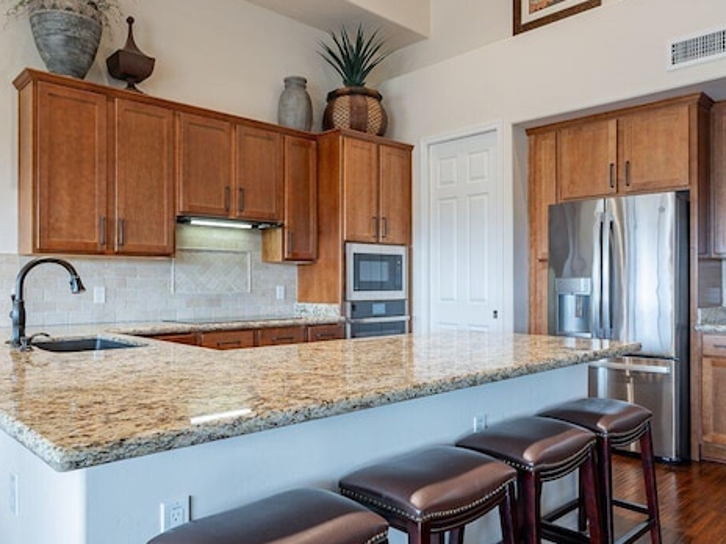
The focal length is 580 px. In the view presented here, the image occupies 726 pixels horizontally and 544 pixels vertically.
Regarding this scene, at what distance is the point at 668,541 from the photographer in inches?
101

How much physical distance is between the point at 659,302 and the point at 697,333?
0.32m

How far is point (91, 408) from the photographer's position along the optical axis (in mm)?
1223

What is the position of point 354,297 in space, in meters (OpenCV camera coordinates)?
(-0.07, 0.21, 4.74)

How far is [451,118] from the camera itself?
4989mm

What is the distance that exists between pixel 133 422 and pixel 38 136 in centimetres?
295

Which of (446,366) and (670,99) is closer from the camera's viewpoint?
(446,366)

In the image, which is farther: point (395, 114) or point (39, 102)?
point (395, 114)

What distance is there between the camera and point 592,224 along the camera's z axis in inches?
163

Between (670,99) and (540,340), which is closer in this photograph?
(540,340)

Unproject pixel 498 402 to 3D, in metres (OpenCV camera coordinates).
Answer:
(0.53, 0.51, 2.27)

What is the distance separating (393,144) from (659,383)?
9.37 ft

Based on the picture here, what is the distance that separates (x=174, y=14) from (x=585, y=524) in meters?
4.29

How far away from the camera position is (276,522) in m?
1.19

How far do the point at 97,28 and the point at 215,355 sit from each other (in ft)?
8.75

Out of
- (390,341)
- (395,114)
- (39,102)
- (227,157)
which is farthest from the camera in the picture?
(395,114)

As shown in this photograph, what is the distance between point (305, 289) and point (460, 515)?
3668 millimetres

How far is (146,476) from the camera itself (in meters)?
1.26

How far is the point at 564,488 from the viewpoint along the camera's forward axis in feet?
8.45

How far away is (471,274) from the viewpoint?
4.88 m

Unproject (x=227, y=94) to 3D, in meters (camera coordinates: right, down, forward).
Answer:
(-1.09, -1.43, 4.69)

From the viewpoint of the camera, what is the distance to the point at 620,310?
3962mm

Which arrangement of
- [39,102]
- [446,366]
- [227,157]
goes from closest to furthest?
1. [446,366]
2. [39,102]
3. [227,157]
